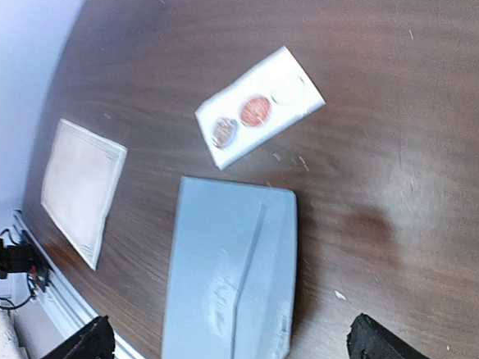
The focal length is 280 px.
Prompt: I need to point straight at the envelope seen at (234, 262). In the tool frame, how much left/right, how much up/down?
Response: right: 0.4 cm / down: 7.0 cm

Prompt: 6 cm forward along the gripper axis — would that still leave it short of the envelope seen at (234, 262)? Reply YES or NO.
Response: YES

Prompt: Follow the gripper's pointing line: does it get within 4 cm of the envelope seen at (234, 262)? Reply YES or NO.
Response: NO

